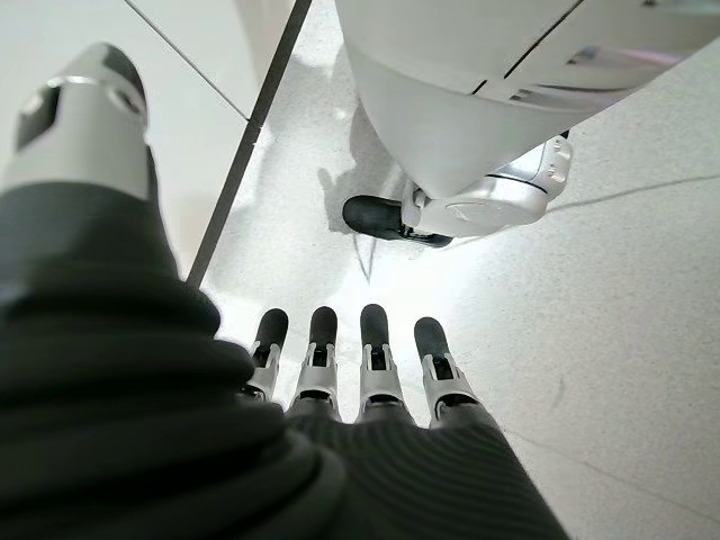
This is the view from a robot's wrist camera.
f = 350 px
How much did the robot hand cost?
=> The photo can't tell me that.
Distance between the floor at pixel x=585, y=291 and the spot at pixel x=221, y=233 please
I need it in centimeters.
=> 67.9
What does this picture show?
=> A robot hand with black-tipped silver fingers reaches over a pale speckled surface, with a rounded white and silver robot part and another black-tipped finger near the top.
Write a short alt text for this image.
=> Wrist view of a black and silver robot hand above a pale speckled surface.
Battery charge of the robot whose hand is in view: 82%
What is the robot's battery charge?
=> 82%
